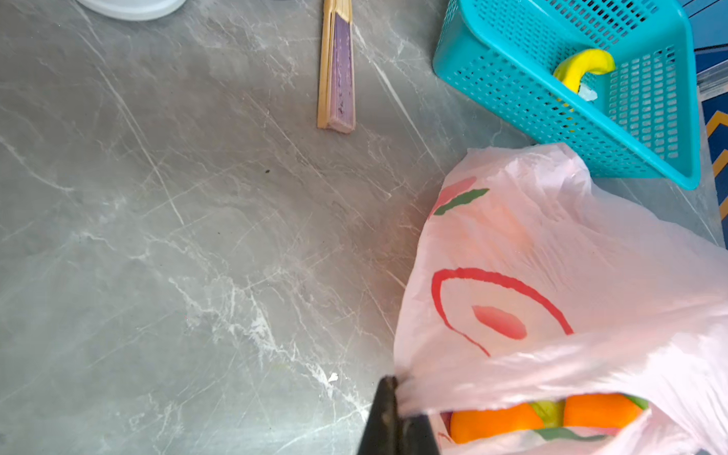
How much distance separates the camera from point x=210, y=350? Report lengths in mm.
263 millimetres

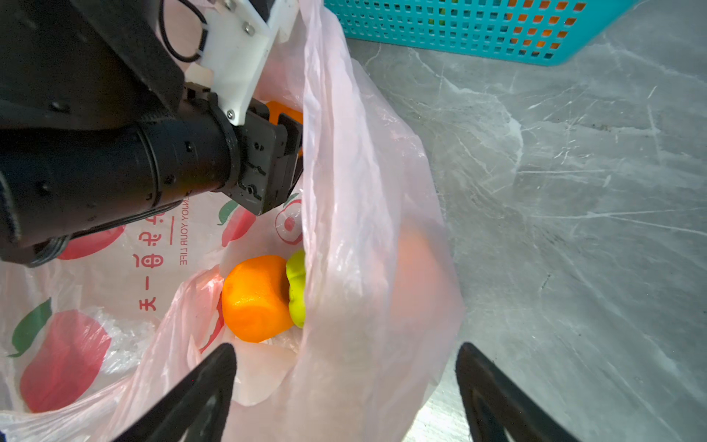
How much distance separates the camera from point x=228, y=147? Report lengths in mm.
142 millimetres

